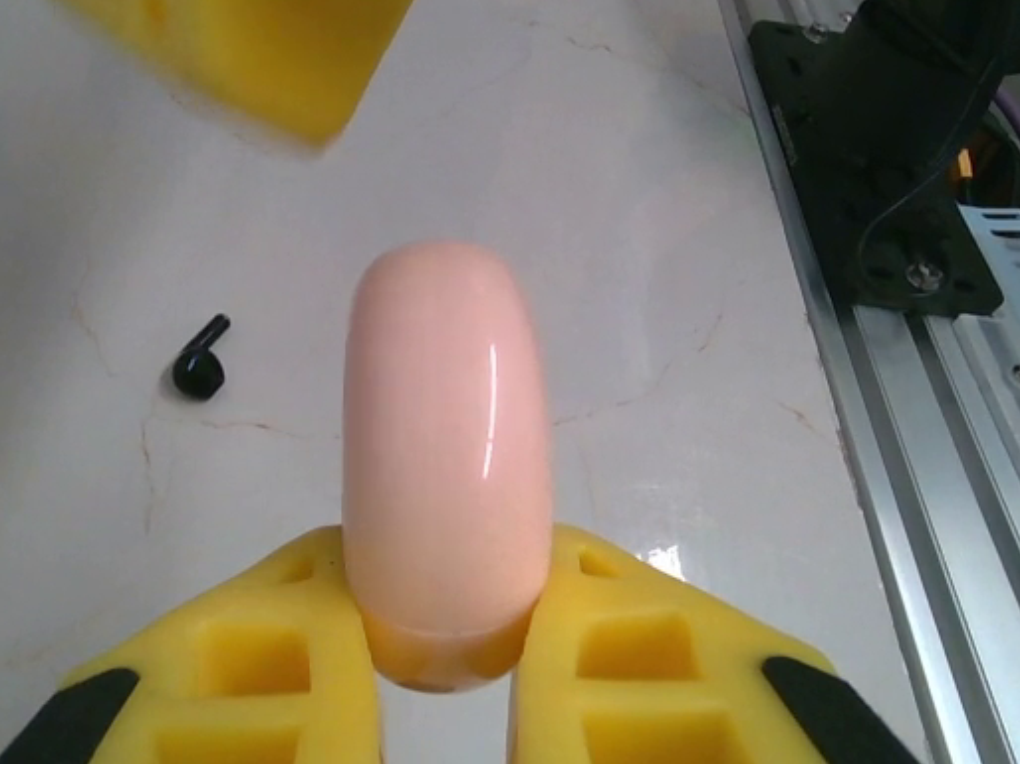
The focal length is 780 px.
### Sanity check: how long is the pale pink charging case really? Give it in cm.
4.3 cm

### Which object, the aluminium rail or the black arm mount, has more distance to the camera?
the black arm mount

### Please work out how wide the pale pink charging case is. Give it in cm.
1.9 cm

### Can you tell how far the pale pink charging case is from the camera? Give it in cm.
6.7 cm

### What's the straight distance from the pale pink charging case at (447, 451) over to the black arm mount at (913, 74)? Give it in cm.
32.6 cm

